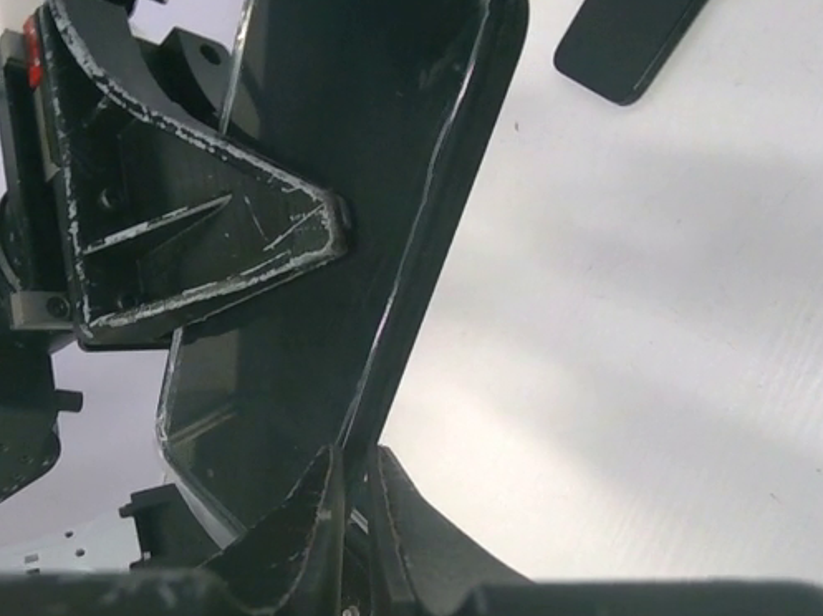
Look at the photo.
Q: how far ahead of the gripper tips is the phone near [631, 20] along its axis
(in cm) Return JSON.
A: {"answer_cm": 29.5}
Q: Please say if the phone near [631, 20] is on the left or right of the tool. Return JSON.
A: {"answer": "right"}
